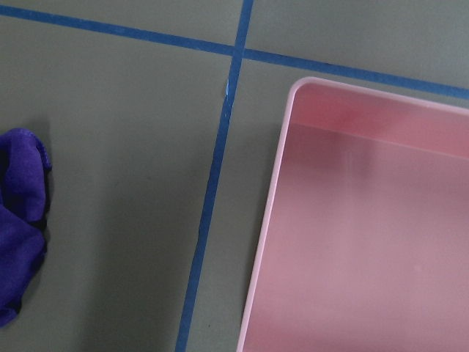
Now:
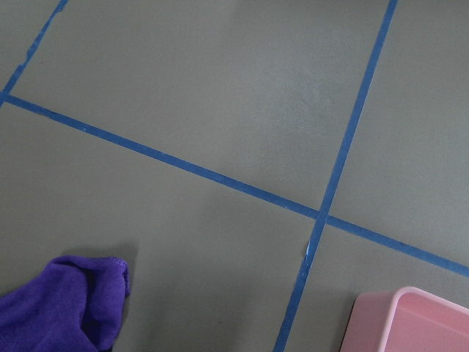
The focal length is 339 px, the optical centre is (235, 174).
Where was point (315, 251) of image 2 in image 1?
[235, 89]
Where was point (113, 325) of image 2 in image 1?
[37, 197]
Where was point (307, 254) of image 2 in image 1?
[227, 94]
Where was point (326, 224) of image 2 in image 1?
[244, 59]
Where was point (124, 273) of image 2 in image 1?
[37, 146]
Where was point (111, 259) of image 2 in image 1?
[14, 130]
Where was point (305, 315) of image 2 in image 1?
[233, 154]
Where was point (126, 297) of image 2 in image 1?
[48, 171]
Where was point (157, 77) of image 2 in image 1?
out of view
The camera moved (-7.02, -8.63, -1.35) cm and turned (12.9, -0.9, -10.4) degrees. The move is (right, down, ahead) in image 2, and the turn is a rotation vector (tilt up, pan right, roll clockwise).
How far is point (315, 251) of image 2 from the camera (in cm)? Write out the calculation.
In image 1: (235, 89)
Lens distortion: small
With the camera's turn undone = (235, 89) rotated by (-12.9, 0.9, 10.4) degrees = (248, 168)
Parallax in y = 168 - 251 = -83 px
Pixels from centre = 168 - 174 = -6 px
Depth = (focal length * move down - pixels from centre * move ahead) / parallax = (339 * (-8.63) - (-6) * (-1.35)) / (-83) = (-2925.57 - 8.1) / (-83) = -2933.67 / (-83) = 35.3 cm
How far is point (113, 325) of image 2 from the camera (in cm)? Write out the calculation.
In image 1: (37, 197)
Lens distortion: small
With the camera's turn undone = (37, 197) rotated by (-12.9, 0.9, 10.4) degrees = (31, 238)
Parallax in y = 238 - 325 = -87 px
Pixels from centre = 238 - 174 = 64 px
Depth = (focal length * move down - pixels from centre * move ahead) / parallax = (339 * (-8.63) - 64 * (-1.35)) / (-87) = (-2925.57 - (-86.4)) / (-87) = -2839.17 / (-87) = 32.6 cm
